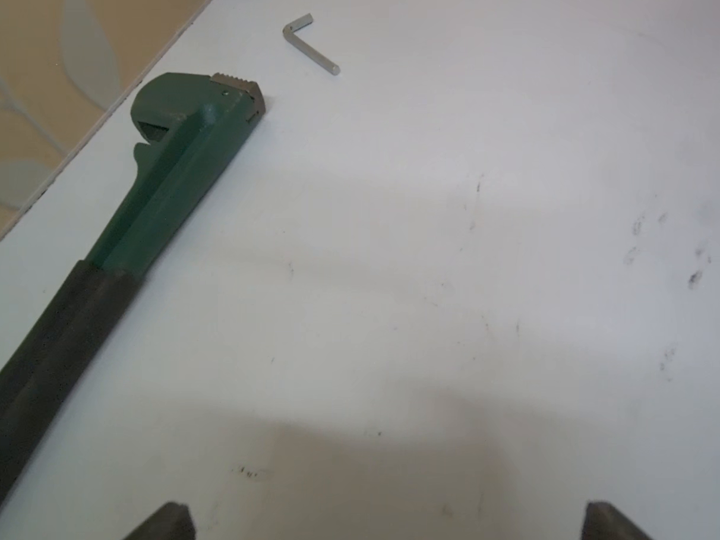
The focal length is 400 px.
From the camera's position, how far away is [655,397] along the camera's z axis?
129mm

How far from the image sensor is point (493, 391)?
0.138 meters

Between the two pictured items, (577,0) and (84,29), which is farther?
(84,29)

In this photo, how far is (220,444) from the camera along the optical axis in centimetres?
14.2

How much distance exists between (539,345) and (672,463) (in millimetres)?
53

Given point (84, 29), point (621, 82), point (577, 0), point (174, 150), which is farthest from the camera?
point (84, 29)

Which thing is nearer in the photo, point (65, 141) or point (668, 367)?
point (668, 367)

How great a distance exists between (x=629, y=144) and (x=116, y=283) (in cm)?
24.5

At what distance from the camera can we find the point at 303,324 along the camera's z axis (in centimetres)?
16.3

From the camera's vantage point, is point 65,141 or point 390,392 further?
point 65,141

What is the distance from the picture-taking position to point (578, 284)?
157mm

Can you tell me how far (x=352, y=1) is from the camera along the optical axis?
1.003 feet

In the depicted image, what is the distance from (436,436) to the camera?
132 millimetres

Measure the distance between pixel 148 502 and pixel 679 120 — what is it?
287 mm

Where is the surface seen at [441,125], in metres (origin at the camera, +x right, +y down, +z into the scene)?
(0.045, -0.073, 0.220)

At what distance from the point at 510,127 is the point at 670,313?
117 mm

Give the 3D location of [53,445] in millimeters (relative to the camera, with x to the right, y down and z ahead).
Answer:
(-111, 60, 150)

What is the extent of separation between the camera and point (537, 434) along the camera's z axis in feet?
0.420

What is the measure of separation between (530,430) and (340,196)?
12.9 centimetres

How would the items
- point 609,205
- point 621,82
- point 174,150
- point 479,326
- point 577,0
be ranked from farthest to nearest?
point 577,0 → point 621,82 → point 174,150 → point 609,205 → point 479,326

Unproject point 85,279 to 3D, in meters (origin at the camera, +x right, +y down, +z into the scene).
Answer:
(-0.109, 0.004, 0.168)

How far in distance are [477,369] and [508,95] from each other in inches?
6.24

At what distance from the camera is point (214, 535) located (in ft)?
0.413
